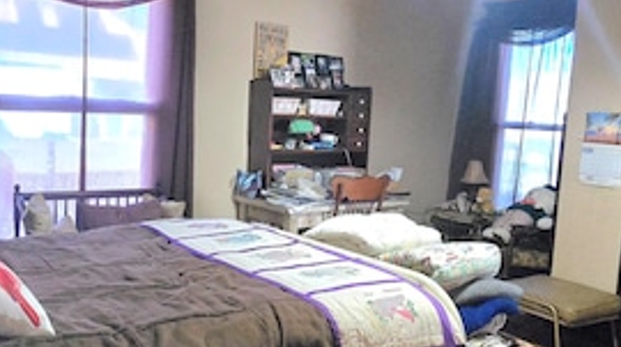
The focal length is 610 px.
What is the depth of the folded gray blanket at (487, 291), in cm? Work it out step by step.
Opposite edges: (451, 295), (522, 289)
True size ≈ 25.1 cm
Apparent size = √((522 - 451)² + (295 - 289)²) = 71 px
Distance = focal length × true size / apparent size = 610 × 25.1 / 71 = 215.6 cm
